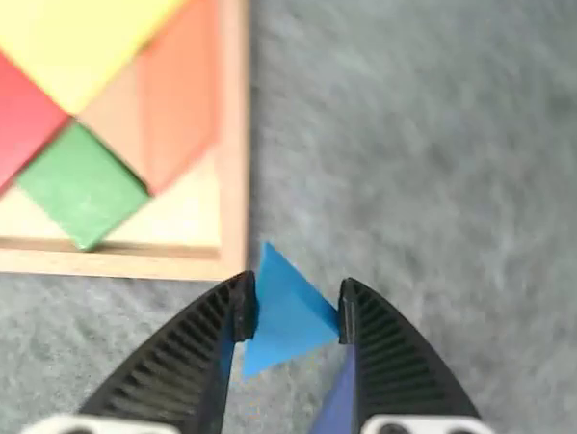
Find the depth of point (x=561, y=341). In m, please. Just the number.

0.202

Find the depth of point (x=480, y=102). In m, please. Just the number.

0.170

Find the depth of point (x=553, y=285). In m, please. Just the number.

0.194

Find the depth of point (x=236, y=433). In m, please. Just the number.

0.216

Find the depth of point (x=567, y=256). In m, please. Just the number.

0.190

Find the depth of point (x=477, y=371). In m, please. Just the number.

0.207

